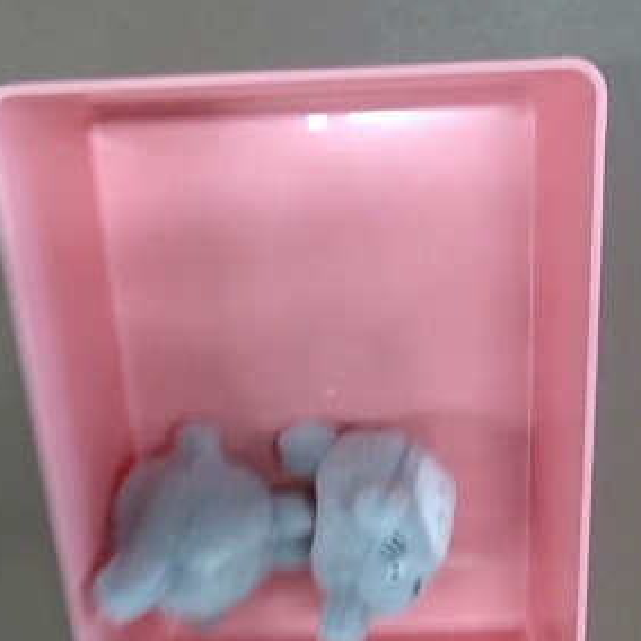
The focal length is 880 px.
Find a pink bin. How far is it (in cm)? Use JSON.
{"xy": [292, 84], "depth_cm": 33.8}
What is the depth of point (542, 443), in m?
0.454
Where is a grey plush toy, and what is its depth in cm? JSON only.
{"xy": [283, 527], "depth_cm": 45.8}
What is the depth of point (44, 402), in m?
0.378
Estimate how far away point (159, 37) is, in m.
0.410
